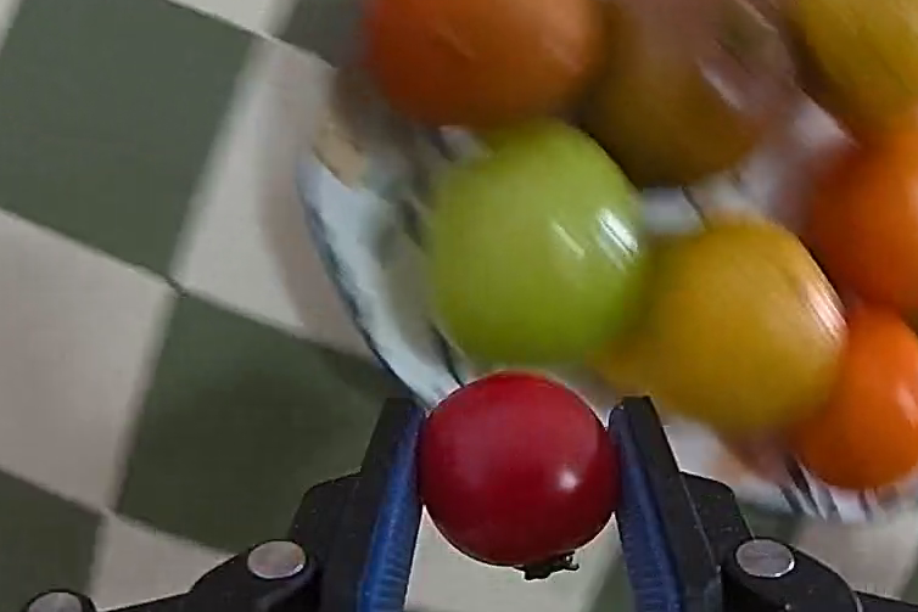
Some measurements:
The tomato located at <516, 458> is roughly 31 mm across.
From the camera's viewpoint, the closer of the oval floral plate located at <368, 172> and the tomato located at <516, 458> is the tomato.
